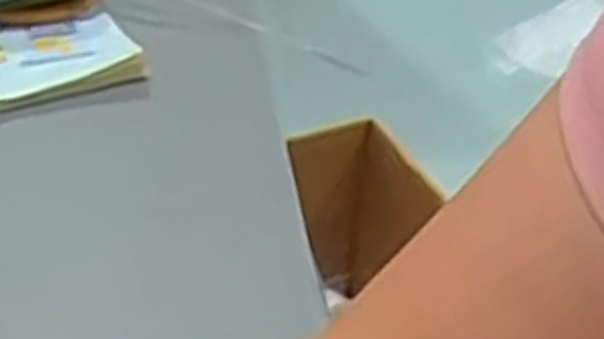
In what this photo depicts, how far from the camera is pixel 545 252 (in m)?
0.270

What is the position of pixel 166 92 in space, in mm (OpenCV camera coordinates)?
(-72, -40, 613)

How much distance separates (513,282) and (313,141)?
2.949ft

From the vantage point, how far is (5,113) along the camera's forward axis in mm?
570

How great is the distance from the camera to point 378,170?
129.6cm

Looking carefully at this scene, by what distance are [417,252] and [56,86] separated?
32.3 centimetres

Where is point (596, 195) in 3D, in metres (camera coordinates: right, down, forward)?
(0.065, 0.006, 0.260)

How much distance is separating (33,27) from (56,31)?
1.2 cm

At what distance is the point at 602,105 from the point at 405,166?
3.513ft

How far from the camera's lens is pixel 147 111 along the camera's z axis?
1.982 feet

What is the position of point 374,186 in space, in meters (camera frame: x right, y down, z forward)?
(0.080, 0.019, 1.302)

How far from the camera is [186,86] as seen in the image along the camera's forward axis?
0.626 metres

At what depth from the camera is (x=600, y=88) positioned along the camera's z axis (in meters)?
0.261

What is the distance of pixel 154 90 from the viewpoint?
23.93 inches

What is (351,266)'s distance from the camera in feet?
4.333

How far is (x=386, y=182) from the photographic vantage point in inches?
52.17
